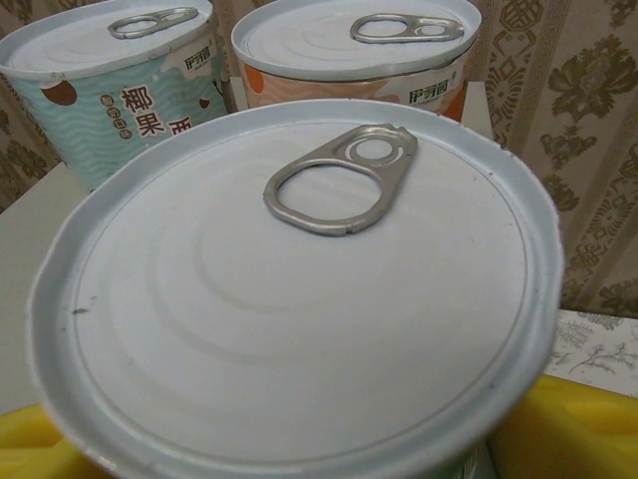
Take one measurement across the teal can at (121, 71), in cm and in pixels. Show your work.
Physical span ≈ 7.0 cm
Endpoints: (36, 120), (215, 18)
Apparent span = √((215 - 36)² + (120 - 18)²) = 206 px
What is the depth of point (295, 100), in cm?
10.3
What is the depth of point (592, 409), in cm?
7.0
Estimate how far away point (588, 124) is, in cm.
35.7
